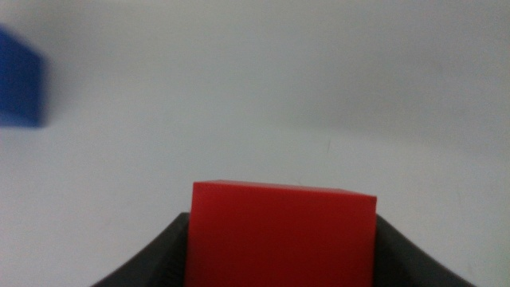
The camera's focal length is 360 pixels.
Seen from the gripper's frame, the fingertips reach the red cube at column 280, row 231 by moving zero centimetres right, one centimetre up and two centimetres back.
